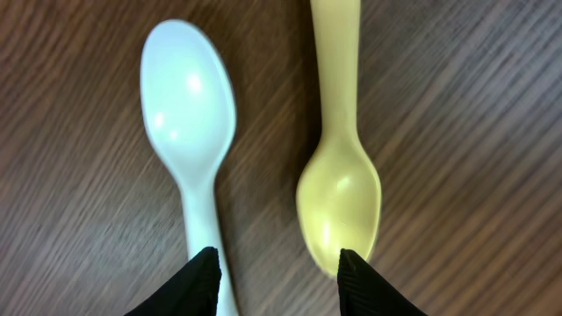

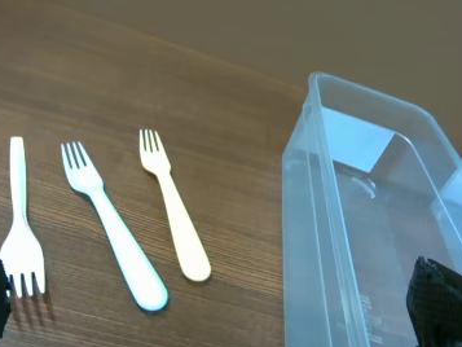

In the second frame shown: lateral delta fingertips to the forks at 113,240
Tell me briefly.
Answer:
Something like 69 millimetres to the left.
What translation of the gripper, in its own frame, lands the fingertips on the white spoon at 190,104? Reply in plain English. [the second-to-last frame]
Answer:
30 millimetres to the left, 47 millimetres up and 25 millimetres forward, gripper frame.
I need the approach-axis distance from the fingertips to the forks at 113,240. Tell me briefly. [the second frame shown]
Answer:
About 161 millimetres, forward only.
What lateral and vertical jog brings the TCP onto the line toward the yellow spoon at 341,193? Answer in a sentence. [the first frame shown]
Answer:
24 millimetres to the right and 14 millimetres up should do it.
